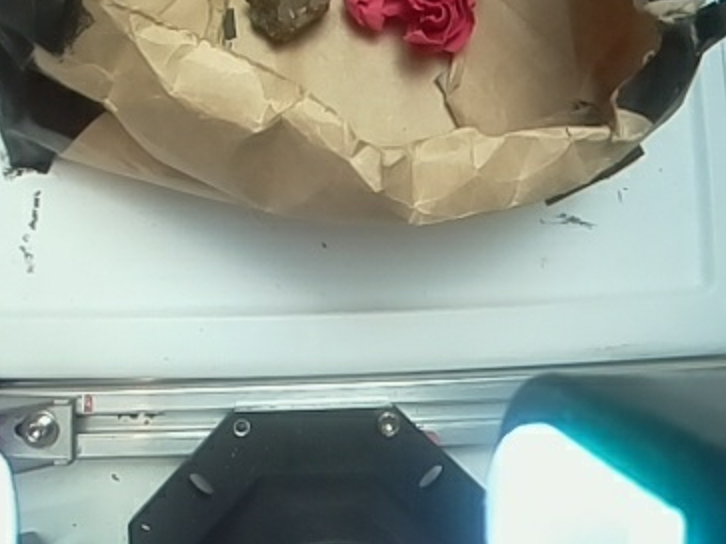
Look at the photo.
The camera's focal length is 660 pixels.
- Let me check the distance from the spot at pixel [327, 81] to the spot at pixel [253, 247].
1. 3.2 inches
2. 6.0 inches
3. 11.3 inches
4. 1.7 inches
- 1
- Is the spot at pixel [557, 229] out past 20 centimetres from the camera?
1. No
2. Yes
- 2
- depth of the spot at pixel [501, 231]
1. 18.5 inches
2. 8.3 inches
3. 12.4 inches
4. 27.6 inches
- 3
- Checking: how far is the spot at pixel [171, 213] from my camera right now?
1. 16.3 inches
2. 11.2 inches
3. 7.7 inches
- 2
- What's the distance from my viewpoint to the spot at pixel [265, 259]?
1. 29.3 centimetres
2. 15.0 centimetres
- 1
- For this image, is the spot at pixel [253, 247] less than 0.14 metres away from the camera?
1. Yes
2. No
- 2
